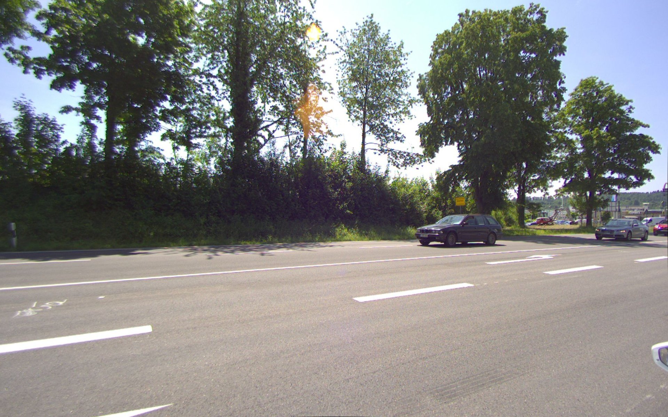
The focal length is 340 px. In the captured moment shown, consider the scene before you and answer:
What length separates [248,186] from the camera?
2054cm

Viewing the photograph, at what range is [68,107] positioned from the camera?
17089 millimetres

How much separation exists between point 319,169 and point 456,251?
43.6 feet

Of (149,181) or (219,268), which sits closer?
(219,268)

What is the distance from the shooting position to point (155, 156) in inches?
758

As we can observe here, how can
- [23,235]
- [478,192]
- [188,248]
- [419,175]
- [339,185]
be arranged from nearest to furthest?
[188,248] < [23,235] < [339,185] < [478,192] < [419,175]

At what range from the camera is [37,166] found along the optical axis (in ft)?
53.3

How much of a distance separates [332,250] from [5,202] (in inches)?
559

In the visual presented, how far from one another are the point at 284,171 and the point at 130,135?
895 cm

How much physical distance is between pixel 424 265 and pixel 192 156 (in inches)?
666

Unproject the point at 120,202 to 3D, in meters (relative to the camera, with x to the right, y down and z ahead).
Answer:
(-10.60, -0.42, 16.79)

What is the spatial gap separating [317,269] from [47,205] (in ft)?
46.7

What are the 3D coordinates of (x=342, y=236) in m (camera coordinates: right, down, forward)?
(0.36, 1.35, 19.12)

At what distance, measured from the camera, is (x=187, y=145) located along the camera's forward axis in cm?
2077

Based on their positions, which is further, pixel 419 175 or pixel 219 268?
pixel 419 175

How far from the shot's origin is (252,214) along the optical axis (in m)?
20.4

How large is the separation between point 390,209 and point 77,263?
73.8ft

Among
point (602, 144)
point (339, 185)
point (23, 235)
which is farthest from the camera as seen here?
point (602, 144)

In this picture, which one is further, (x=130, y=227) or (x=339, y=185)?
(x=339, y=185)

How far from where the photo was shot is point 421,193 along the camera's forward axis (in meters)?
31.4

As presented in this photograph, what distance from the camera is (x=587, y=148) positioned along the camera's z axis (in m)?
39.1

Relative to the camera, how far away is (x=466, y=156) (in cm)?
2719

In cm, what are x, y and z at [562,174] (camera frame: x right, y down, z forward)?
(3026, -470, 4593)
